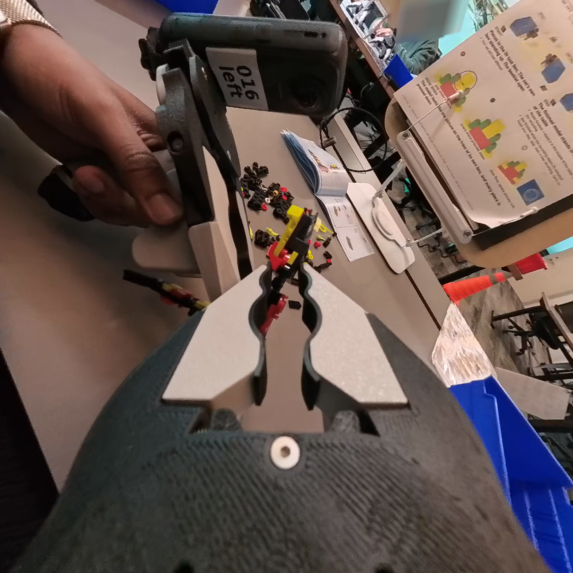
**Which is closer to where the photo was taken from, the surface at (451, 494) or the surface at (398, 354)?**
surface at (451, 494)

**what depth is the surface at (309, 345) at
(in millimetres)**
80

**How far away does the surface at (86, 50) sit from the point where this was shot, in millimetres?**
247

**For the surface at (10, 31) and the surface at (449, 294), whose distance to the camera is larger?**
surface at (449, 294)

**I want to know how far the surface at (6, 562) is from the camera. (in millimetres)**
111

